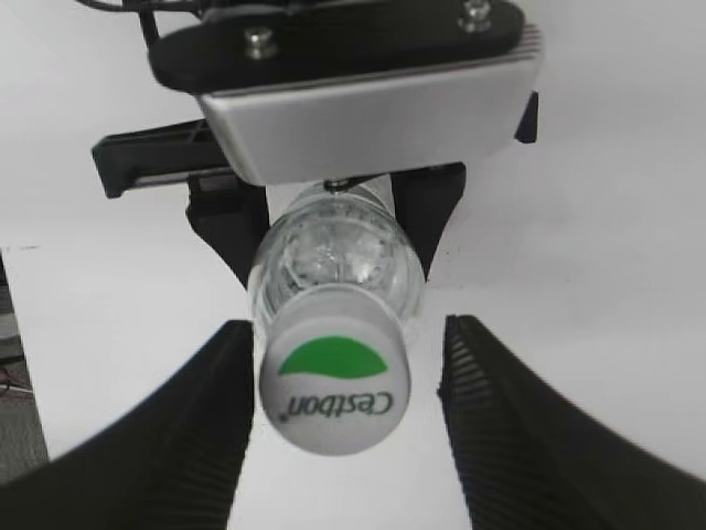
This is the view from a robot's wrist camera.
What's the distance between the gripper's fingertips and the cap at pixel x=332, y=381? That's about 1.4 cm.
